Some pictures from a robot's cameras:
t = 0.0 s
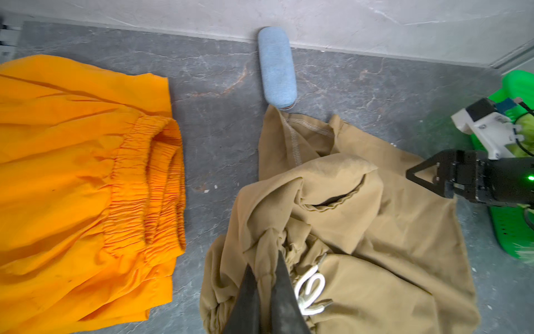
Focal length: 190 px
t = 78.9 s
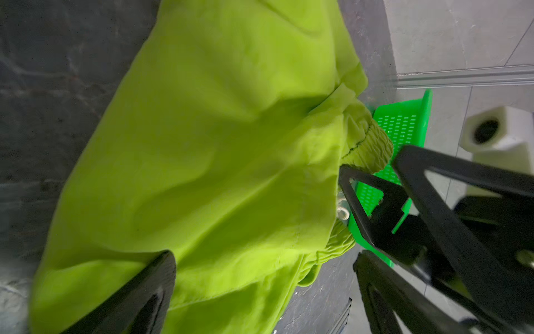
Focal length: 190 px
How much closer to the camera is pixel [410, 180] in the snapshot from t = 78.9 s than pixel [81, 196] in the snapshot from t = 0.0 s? 110 mm
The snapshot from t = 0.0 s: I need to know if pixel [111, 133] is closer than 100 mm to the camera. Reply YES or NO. NO
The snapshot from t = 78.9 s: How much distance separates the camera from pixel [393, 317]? 77 mm
